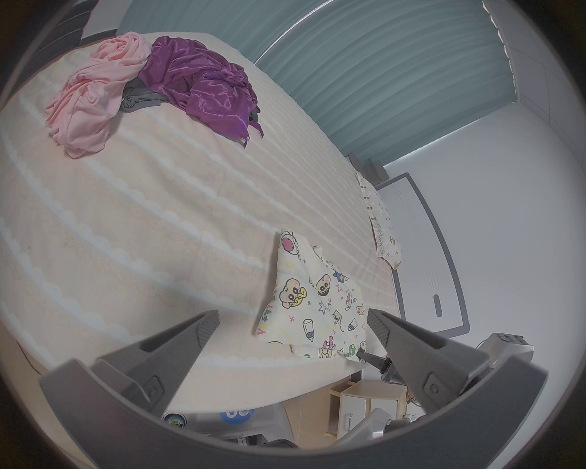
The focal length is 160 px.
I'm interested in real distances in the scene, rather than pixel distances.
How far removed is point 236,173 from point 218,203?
0.288 feet

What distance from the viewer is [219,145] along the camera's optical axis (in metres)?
0.29

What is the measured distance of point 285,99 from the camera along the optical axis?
2.578 ft

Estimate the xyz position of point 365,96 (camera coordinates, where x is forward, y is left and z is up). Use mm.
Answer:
(1033, -645, 1209)

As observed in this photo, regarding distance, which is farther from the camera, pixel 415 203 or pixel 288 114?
pixel 415 203

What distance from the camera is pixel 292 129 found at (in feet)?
2.05

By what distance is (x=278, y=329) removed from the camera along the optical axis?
200 mm

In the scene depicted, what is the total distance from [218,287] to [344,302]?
10.98 inches

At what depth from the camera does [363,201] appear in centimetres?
106.9

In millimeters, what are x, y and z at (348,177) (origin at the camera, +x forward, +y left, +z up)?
(1019, -385, 392)

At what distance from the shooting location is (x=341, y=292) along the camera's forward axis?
0.34 m

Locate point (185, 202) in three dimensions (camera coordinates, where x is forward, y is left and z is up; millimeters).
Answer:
(204, 158, 47)

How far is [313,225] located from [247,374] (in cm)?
36.6

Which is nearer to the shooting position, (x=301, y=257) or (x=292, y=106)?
(x=301, y=257)

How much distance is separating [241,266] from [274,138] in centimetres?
43.2

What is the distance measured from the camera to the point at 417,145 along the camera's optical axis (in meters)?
1.32

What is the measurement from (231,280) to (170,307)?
0.301ft

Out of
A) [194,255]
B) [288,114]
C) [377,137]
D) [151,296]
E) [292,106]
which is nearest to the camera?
[151,296]

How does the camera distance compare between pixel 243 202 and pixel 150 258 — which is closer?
pixel 150 258

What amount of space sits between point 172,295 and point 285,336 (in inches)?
6.26

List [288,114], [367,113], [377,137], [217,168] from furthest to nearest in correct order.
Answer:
1. [377,137]
2. [367,113]
3. [288,114]
4. [217,168]

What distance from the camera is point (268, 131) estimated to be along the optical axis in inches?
18.06

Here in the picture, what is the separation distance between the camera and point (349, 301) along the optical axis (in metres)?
0.36
